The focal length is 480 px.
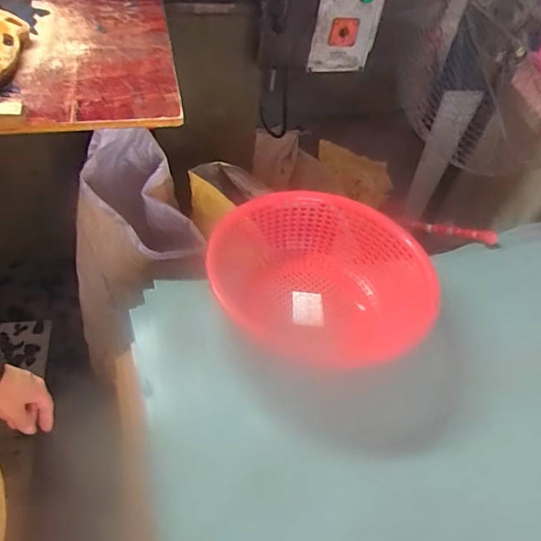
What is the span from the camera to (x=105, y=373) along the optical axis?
1382mm

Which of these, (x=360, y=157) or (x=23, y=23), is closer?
(x=23, y=23)

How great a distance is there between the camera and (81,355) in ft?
5.305

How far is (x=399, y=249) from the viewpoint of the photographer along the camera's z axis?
828 millimetres

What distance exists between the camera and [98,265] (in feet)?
3.452

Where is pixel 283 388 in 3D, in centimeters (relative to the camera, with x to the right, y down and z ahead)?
(2.1, 19.6, 81.6)

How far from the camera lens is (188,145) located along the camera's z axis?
122.5cm

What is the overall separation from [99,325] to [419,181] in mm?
1195

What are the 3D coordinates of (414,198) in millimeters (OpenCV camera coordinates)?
(518, -259, 1774)

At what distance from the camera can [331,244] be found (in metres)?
0.854

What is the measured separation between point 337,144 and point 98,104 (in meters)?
1.613

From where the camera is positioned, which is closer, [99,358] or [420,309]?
[420,309]

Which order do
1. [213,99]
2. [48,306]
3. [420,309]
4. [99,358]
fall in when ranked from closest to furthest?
1. [420,309]
2. [213,99]
3. [99,358]
4. [48,306]

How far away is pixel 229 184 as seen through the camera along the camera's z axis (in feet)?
3.859

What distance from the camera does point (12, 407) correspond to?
0.541 metres

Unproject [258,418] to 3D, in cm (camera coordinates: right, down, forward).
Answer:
(-2.1, 24.6, 81.4)

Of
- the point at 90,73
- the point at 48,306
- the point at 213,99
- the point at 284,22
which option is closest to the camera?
the point at 90,73

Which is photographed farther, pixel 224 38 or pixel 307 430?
pixel 224 38

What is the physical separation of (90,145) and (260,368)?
605 millimetres

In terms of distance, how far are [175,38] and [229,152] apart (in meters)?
0.315

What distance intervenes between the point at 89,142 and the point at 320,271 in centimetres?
58.4

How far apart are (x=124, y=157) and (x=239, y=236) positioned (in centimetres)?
53.3

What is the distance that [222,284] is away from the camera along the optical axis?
0.817 meters
